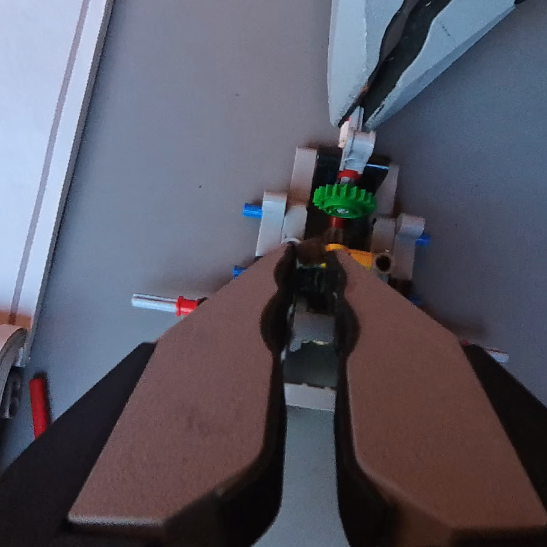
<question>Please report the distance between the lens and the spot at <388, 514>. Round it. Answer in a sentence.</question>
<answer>The camera is 7 cm from the spot at <388, 514>.</answer>
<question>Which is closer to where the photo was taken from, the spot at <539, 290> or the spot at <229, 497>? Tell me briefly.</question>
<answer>Looks like the spot at <229, 497>.</answer>
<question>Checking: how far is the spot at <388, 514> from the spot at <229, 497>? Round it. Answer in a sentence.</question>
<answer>It's about 2 cm.</answer>
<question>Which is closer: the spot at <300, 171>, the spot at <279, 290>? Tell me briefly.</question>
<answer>The spot at <279, 290>, I think.</answer>
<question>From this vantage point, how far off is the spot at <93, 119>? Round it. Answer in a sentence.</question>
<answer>I'd estimate 20 cm.</answer>
